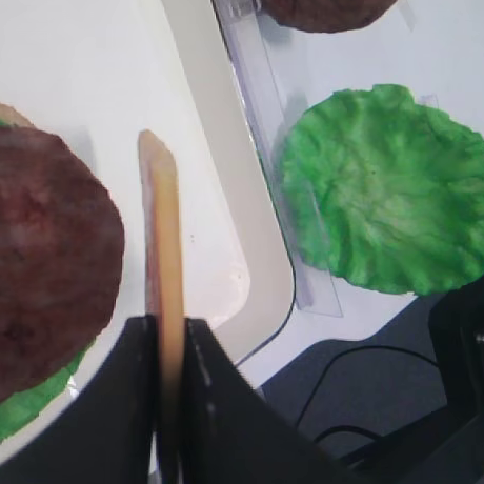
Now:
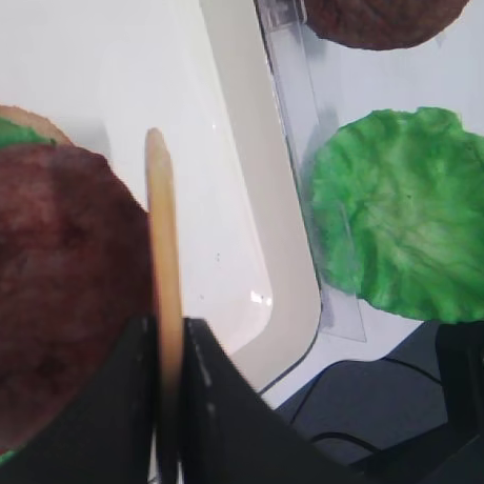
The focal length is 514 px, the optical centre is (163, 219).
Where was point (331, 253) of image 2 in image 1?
[306, 232]
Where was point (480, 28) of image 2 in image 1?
[451, 13]
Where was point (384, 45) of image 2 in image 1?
[337, 28]
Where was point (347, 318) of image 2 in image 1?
[325, 296]
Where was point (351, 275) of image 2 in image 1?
[328, 254]
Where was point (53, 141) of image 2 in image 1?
[15, 125]
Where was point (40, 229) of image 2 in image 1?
[1, 204]
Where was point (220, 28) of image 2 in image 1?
[180, 22]
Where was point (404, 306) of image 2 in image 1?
[380, 282]
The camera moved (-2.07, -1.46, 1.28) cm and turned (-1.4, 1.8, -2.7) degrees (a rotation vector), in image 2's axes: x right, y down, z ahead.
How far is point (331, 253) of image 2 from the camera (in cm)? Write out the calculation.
Match in image 1: (306, 232)
Lens distortion: small
Without the rotation = (306, 232) rotated by (1.4, -1.8, 2.7) degrees = (288, 226)
Disparity in x = 288 - 331 = -43 px
Pixels from centre = 288 - 163 = 125 px
Depth = (focal length * move right - pixels from centre * move ahead) / disparity = (514 * (-2.07) - 125 * 1.28) / (-43) = (-1063.98 - 160) / (-43) = -1223.98 / (-43) = 28.5 cm
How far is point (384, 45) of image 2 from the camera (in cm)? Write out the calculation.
Match in image 1: (337, 28)
Lens distortion: small
Without the rotation = (337, 28) rotated by (1.4, -1.8, 2.7) degrees = (330, 24)
Disparity in x = 330 - 384 = -54 px
Pixels from centre = 330 - 163 = 167 px
Depth = (focal length * move right - pixels from centre * move ahead) / disparity = (514 * (-2.07) - 167 * 1.28) / (-54) = (-1063.98 - 213.76) / (-54) = -1277.74 / (-54) = 23.7 cm
